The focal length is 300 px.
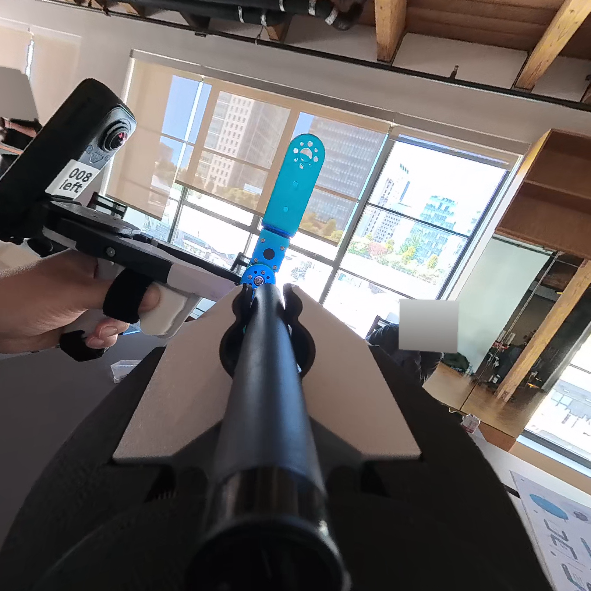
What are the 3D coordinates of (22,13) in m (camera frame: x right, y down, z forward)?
(-4.143, -4.233, 4.433)

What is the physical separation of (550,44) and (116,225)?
3.280 m

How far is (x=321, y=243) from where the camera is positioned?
12.273 ft

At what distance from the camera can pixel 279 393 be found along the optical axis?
63 millimetres

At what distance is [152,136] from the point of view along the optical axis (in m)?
4.173

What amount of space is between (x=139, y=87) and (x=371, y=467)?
216.15 inches

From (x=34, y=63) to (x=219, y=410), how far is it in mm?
7028

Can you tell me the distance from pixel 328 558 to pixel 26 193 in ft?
0.837

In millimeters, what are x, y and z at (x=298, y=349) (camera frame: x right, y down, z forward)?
(0, 20, 105)

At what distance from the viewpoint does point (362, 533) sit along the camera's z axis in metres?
0.047

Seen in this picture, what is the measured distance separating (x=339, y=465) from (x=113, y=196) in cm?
538.0

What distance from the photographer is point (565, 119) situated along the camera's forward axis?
266.8 cm

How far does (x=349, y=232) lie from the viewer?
3.626m

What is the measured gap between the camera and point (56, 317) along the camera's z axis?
7.39 inches

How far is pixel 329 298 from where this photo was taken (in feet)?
12.331

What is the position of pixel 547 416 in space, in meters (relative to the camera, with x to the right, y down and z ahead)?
(2.563, 1.268, 3.189)

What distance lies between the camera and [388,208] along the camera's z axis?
350.7 centimetres

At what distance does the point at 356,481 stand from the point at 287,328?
5.8 centimetres
